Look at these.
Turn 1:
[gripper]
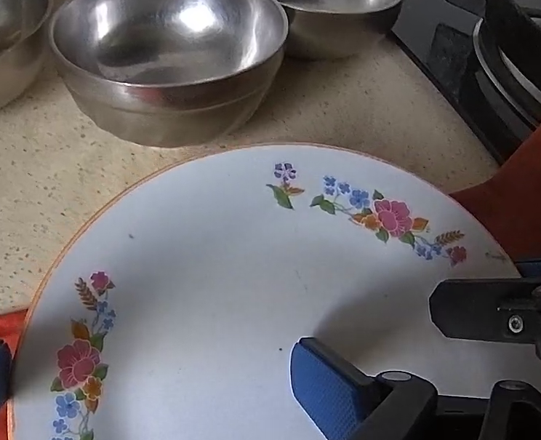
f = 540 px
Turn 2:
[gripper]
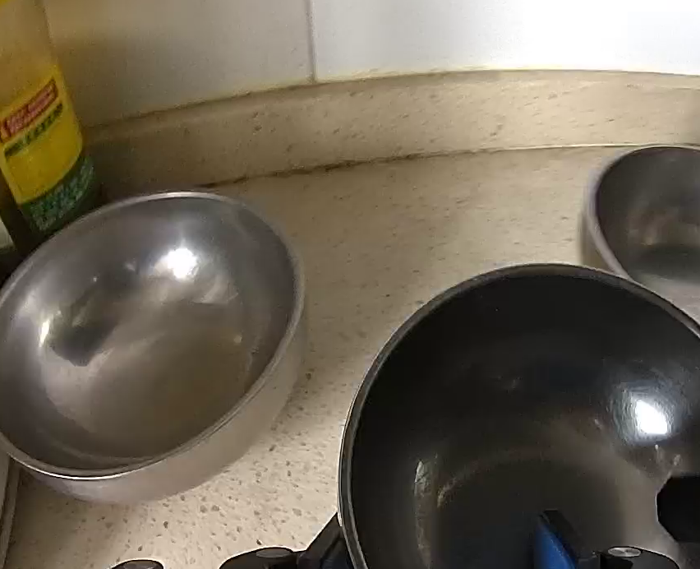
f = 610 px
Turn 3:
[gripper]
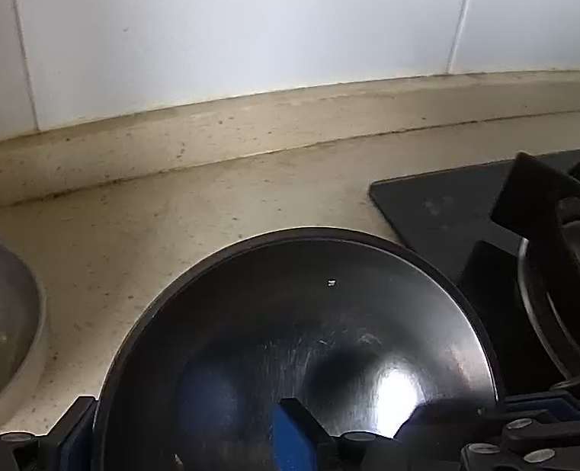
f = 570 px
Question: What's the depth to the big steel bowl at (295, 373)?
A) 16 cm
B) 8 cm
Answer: A

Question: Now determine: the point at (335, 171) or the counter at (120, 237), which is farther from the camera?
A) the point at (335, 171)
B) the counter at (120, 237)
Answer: A

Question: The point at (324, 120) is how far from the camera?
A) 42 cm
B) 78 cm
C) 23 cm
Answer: A

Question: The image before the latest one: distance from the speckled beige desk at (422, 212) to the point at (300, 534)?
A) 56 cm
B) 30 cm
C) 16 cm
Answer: C

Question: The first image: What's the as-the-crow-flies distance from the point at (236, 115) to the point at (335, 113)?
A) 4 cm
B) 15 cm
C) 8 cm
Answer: C

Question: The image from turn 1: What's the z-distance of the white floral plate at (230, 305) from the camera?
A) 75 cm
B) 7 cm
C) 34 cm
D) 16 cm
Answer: D

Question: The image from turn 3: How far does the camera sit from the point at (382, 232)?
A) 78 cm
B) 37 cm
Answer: B

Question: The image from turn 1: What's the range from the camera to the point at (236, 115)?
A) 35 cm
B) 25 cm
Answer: B

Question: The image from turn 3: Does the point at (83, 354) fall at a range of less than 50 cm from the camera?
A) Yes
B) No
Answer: A

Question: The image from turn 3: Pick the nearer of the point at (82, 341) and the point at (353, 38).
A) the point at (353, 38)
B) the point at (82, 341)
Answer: B

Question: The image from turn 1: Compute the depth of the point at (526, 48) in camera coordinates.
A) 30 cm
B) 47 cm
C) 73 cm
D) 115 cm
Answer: A

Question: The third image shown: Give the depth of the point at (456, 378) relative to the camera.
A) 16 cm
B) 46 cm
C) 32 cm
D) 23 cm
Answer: A

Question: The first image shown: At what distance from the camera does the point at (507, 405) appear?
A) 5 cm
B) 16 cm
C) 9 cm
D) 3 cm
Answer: C

